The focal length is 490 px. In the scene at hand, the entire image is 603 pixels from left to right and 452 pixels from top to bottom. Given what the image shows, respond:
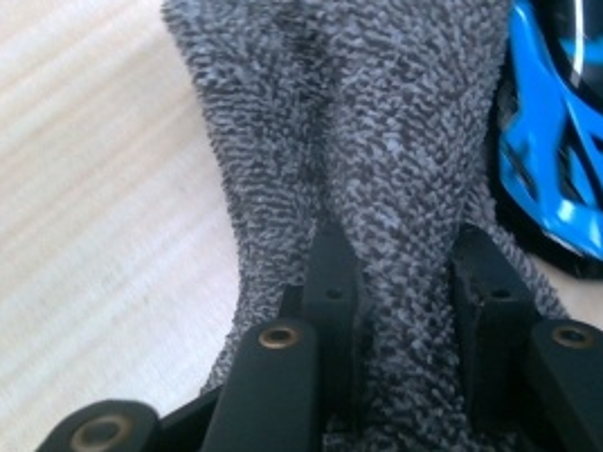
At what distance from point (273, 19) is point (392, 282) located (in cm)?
5.4

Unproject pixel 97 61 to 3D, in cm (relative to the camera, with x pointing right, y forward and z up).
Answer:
(-5.8, 14.8, 4.8)

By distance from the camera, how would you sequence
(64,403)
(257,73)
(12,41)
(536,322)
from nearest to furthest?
(536,322) < (257,73) < (64,403) < (12,41)

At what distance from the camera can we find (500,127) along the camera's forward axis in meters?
0.109

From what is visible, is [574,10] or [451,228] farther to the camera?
[574,10]

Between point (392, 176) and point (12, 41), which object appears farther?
point (12, 41)

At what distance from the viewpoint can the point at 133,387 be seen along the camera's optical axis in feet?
0.407

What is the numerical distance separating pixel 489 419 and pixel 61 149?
5.04 inches

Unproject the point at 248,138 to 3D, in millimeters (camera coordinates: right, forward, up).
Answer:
(-10, 96, 17)

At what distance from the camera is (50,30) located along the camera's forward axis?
0.498ft

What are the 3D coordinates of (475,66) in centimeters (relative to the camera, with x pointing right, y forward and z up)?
(3.1, 8.5, 2.9)

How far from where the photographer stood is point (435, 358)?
0.077m

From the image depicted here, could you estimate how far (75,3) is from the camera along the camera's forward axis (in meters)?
0.154

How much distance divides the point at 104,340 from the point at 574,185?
119mm

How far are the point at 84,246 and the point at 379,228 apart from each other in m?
0.088

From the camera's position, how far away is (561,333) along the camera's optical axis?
67 mm

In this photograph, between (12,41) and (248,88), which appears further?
(12,41)

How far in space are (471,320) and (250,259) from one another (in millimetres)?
45

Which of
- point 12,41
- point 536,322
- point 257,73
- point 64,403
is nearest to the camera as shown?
point 536,322

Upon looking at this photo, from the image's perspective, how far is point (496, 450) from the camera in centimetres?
7.3

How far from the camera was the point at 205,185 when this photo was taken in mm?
135

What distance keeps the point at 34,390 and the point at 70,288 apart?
0.026m

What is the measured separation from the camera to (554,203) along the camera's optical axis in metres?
0.105
